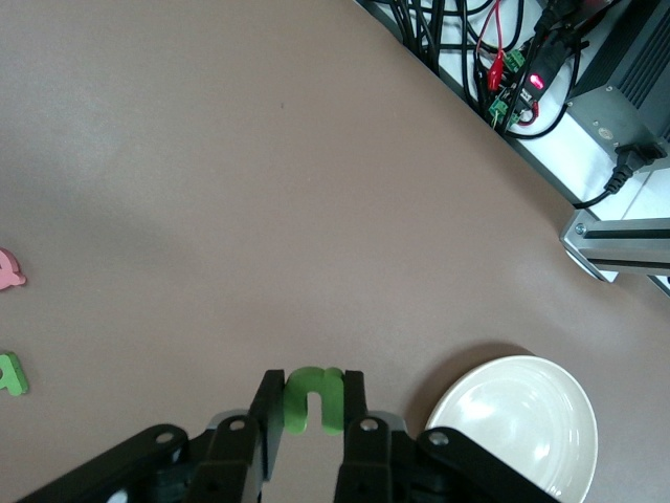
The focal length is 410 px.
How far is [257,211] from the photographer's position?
0.345 meters

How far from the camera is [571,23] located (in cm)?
39.2

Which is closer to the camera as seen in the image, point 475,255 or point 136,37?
point 136,37

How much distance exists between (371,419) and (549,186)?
0.376 m

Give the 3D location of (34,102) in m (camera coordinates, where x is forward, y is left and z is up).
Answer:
(0.302, 0.229, 0.115)

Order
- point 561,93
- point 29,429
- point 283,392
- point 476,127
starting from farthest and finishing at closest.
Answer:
point 561,93 → point 476,127 → point 29,429 → point 283,392

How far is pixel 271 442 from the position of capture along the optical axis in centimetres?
13.2

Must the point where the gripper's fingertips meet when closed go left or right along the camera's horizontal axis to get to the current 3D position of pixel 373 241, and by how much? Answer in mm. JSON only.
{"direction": "right", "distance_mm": 42}

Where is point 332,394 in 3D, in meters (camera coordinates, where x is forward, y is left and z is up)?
(0.147, 0.002, -0.050)

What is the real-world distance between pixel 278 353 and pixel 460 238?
0.201m

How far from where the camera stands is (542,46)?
389 mm

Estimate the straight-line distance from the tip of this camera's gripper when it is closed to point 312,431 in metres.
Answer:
0.222

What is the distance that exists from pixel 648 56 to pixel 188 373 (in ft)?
1.625

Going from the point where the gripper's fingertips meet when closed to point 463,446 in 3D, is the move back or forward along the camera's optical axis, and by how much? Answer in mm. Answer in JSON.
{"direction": "back", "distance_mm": 57}

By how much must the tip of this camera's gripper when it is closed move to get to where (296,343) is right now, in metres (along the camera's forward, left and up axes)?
(0.193, 0.026, -0.014)

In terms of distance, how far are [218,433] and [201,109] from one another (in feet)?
0.939

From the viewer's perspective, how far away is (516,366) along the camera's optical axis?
1.294ft

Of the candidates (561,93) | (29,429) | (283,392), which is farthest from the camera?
(561,93)

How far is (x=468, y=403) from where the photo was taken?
391mm

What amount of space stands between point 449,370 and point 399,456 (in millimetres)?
304

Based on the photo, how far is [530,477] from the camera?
41.3 centimetres

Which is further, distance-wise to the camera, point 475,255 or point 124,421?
point 475,255

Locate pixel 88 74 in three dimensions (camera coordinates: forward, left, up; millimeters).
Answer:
(310, 193, 140)

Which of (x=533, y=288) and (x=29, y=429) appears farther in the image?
(x=533, y=288)

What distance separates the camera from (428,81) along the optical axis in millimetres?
377

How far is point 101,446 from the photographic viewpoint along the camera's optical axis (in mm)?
322

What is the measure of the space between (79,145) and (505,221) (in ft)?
1.250
